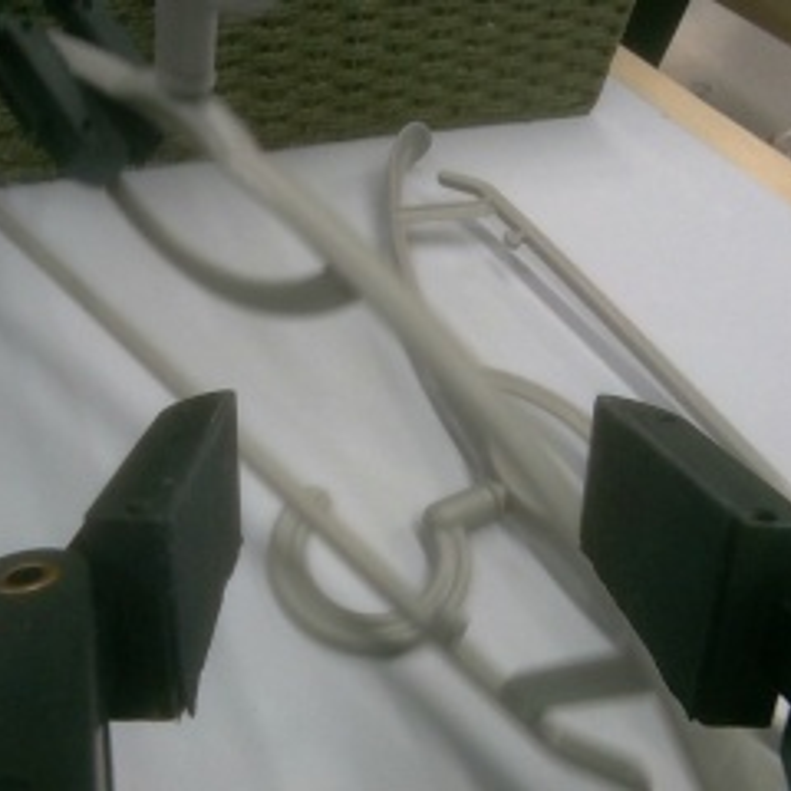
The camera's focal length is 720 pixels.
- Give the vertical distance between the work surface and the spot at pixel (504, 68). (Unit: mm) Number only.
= 35
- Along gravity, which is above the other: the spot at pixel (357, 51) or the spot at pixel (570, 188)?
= spot at pixel (357, 51)
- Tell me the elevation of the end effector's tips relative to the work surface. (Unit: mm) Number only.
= 122
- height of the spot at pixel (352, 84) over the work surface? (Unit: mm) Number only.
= 34
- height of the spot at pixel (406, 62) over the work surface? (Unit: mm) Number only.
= 43
